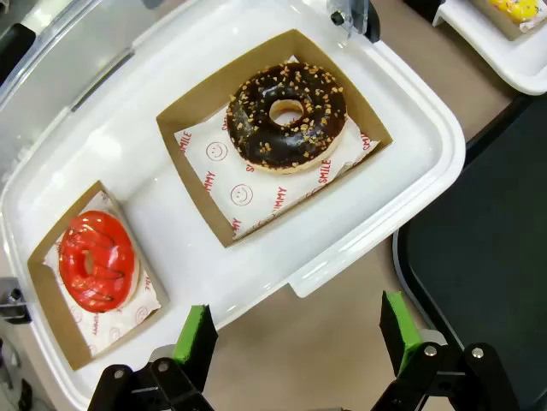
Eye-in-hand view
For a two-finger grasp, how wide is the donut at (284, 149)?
Maybe 9.0 cm.

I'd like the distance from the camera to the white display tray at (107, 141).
I'd say 28.5 cm.

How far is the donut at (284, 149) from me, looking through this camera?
It's 21.2 cm away.

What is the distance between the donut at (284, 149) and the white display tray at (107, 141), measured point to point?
About 20.2 cm.

